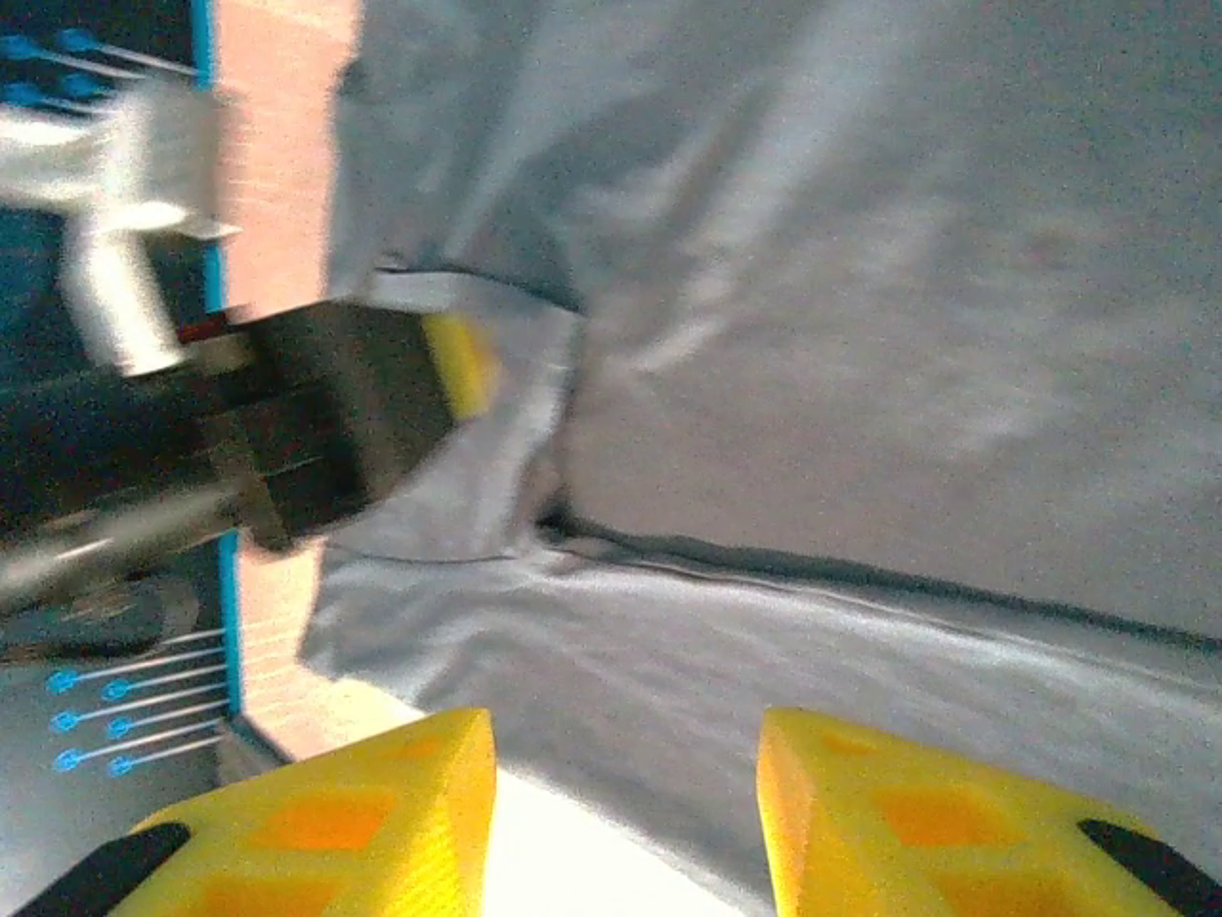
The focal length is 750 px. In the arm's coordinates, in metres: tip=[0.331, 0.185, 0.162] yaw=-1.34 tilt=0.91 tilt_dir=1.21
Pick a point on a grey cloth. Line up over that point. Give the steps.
Grey cloth: at (917, 285)
Where the gripper would land: (1034, 593)
Offset right in the image ≈ -0.028 m
Offset up in the image ≈ 0.083 m
Image right, in the arm's axes = (cos(yaw), sin(yaw)) = (cos(-1.34), sin(-1.34)) = (0.229, -0.973)
Image up, in the arm's axes = (-sin(yaw), cos(yaw)) = (0.973, 0.229)
Move = offset right * image right + offset up * image up = -0.028 * (0.229, -0.973) + 0.083 * (0.973, 0.229) = (0.074, 0.046) m
Target = tip + move = (0.331, 0.185) + (0.074, 0.046) = (0.405, 0.231) m
Distance to move = sqrt(0.074^2 + 0.046^2) = 0.087 m
Lined up before the move (within 0.02 m)? 0.087 >= 0.02, so no
